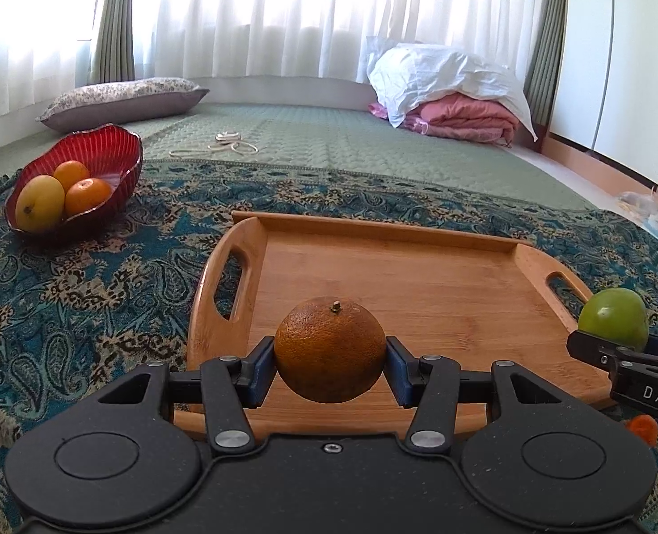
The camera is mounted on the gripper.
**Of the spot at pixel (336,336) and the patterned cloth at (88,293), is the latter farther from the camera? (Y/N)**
Y

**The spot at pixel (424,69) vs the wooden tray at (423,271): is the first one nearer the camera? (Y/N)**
N

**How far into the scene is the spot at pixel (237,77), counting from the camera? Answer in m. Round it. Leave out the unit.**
1.40

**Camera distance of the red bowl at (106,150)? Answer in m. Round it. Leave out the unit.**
0.40

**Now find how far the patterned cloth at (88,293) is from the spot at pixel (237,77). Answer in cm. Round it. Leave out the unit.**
151

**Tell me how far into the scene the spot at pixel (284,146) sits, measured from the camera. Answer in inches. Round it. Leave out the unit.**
30

